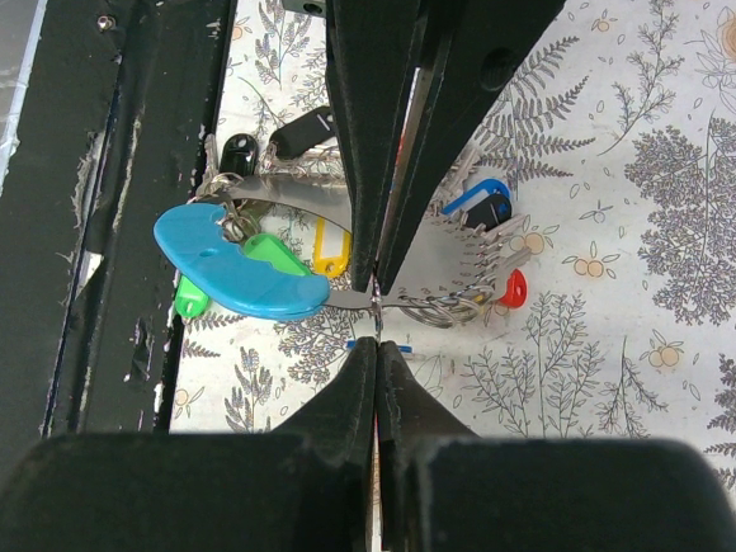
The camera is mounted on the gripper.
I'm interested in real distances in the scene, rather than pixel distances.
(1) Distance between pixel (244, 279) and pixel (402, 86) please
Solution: It comes to 3.7 in.
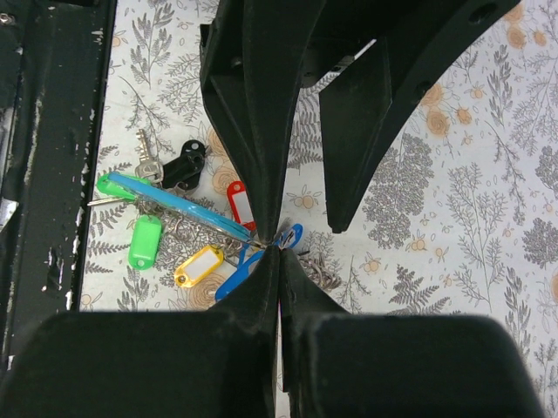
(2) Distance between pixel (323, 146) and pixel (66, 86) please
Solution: It comes to 10.0 in.
